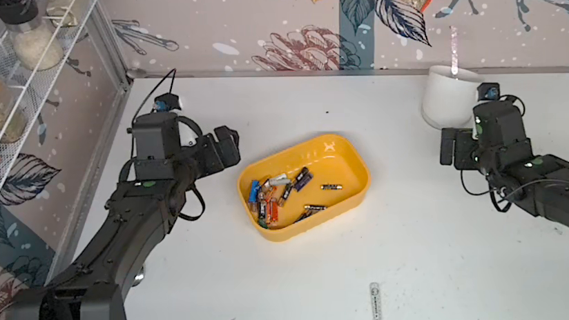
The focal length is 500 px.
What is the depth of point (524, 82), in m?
1.256
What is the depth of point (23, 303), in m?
0.439
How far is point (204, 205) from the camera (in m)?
0.786
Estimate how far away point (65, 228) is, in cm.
102.7
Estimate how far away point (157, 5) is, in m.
1.127
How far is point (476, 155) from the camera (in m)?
0.801
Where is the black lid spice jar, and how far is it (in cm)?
(37, 46), 78.2 cm
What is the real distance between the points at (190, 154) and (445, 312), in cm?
50.5
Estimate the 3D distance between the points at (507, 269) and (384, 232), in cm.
23.5
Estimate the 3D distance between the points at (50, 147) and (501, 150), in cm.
84.8
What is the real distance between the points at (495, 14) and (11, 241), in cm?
108.8
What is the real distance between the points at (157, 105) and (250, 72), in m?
0.496
